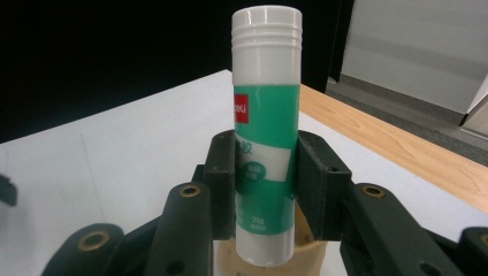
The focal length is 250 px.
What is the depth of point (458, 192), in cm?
27.3
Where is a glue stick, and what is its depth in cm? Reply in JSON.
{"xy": [266, 25], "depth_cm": 8.3}
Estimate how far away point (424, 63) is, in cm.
133.0
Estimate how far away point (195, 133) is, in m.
0.363
